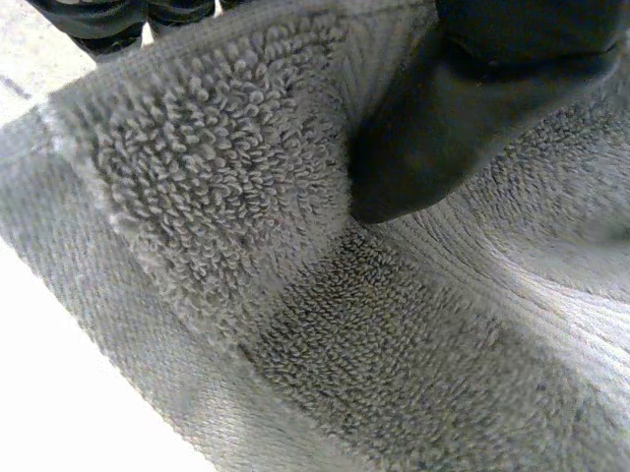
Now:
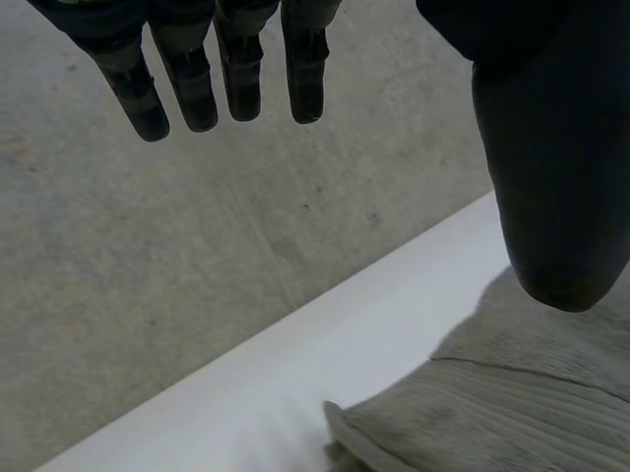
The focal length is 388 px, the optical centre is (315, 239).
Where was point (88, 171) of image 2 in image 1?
out of view
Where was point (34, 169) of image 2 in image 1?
out of view
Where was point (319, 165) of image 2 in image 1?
out of view
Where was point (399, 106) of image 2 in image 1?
out of view
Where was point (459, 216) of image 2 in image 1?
out of view
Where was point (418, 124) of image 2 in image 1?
out of view
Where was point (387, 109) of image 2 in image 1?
out of view
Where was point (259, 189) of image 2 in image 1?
out of view
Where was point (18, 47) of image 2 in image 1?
out of view
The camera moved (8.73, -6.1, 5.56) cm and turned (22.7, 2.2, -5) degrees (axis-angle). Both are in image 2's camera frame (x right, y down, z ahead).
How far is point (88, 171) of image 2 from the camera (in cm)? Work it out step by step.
In image 1: out of view, so can't triangulate
Estimated depth ~ 56.4 cm
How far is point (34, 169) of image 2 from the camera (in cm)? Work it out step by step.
In image 1: out of view, so can't triangulate
Estimated depth ~ 54.0 cm
